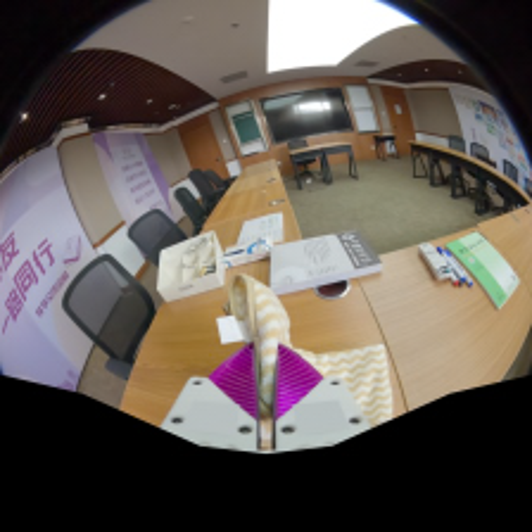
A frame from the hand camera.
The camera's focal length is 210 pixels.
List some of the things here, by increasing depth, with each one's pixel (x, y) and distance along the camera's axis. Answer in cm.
- gray book: [295, 267]; 53.4 cm
- white box: [169, 288]; 59.7 cm
- white box: [260, 250]; 65.7 cm
- black mesh chair: [105, 300]; 81.8 cm
- white paper sheet: [269, 226]; 83.7 cm
- black mesh chair: [153, 231]; 134.9 cm
- black mesh chair: [184, 195]; 184.1 cm
- black mesh chair: [210, 195]; 232.5 cm
- black mesh chair: [214, 179]; 305.7 cm
- purple white banner: [136, 184]; 312.1 cm
- black mesh chair: [298, 143]; 417.5 cm
- black display screen: [312, 112]; 428.9 cm

